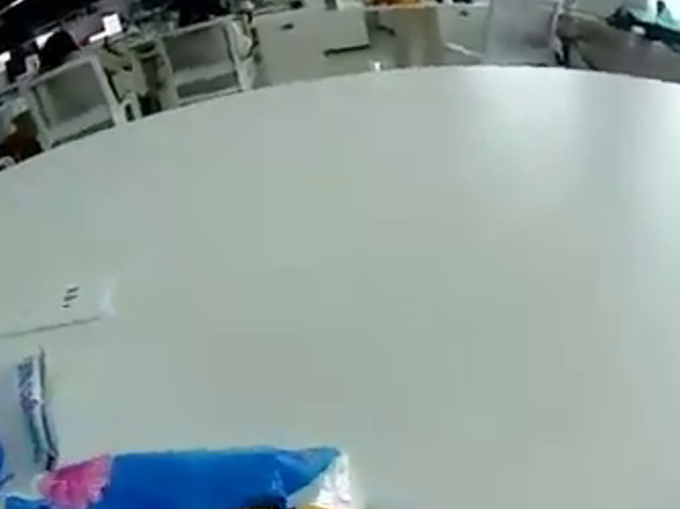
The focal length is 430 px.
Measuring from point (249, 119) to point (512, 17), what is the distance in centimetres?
204.4

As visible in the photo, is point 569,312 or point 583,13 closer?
point 569,312

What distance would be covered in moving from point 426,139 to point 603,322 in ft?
1.06

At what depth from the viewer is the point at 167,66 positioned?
2511 millimetres

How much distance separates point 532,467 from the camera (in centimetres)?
16.8

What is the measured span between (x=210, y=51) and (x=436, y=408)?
2849 millimetres

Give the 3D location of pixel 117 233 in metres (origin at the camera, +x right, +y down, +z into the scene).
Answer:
(-0.218, -0.027, 0.386)

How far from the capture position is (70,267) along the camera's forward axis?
1.131 feet

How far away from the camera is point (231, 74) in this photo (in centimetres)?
259.2

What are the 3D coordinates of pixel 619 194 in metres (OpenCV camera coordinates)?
(0.289, -0.071, 0.373)

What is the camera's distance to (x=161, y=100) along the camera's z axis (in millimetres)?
2583

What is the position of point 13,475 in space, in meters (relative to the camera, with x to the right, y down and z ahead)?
(-0.176, 0.116, 0.161)

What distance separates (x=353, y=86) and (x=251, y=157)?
36.8cm

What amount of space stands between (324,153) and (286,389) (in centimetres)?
32.7

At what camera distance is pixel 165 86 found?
2559 mm

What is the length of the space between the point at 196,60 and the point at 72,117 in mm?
897

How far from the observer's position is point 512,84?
760 millimetres

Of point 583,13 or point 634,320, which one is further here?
point 583,13

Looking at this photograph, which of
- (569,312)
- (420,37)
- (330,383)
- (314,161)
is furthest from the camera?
(420,37)

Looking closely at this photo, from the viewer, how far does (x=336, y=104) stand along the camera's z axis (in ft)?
2.19

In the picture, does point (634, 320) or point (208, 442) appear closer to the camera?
point (208, 442)

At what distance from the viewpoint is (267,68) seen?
2.96m

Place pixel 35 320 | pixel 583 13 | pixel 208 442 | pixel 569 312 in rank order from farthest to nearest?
pixel 583 13 → pixel 35 320 → pixel 569 312 → pixel 208 442
